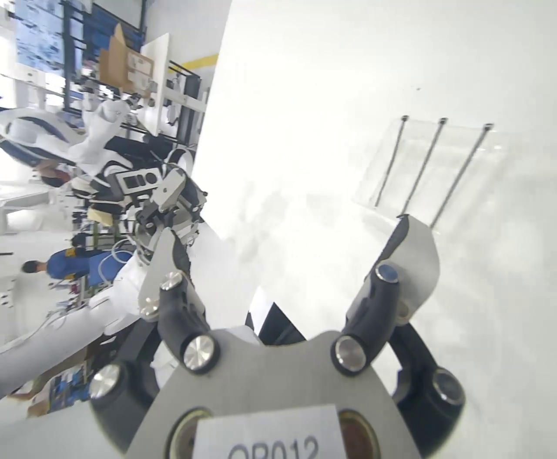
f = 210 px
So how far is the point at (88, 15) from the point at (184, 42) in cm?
191.8 cm
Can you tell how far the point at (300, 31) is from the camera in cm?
33.5 cm
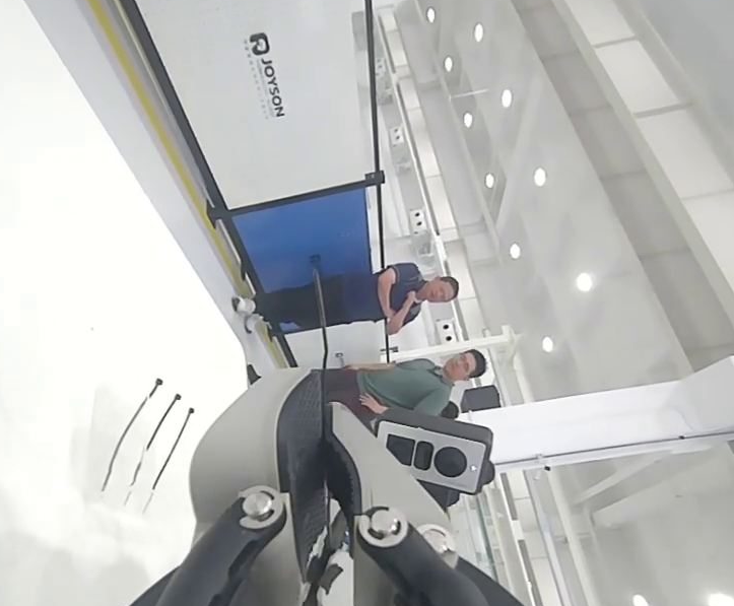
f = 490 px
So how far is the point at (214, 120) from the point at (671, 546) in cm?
394.5 cm
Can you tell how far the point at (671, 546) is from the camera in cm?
325.6 cm
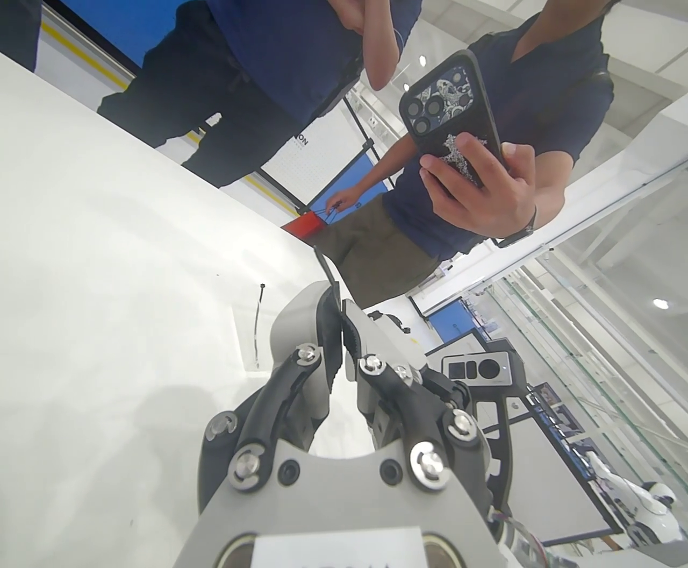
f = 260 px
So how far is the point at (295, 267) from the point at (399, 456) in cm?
47.3 cm
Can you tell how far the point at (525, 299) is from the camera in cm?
380.6 cm
